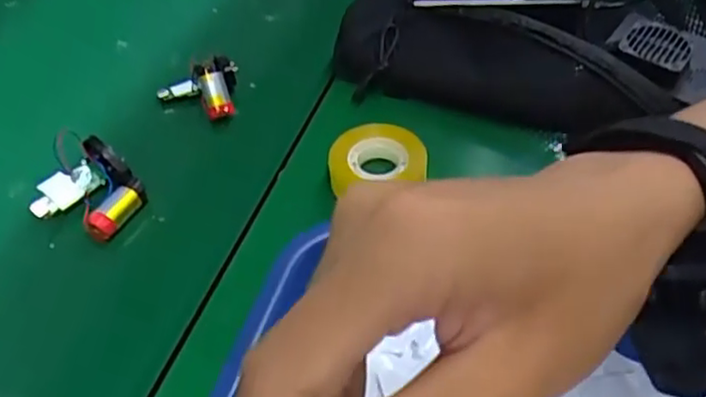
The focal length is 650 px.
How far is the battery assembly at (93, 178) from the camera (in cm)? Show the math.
Opposite edges: (54, 172), (142, 206)
Real size ≈ 5.3 cm
Size in the image = √((142 − 54)² + (206 − 172)²) = 94 px
Distance from the camera = focal length × real size ÷ size in the image = 650 × 5.3 ÷ 94 = 36.6 cm
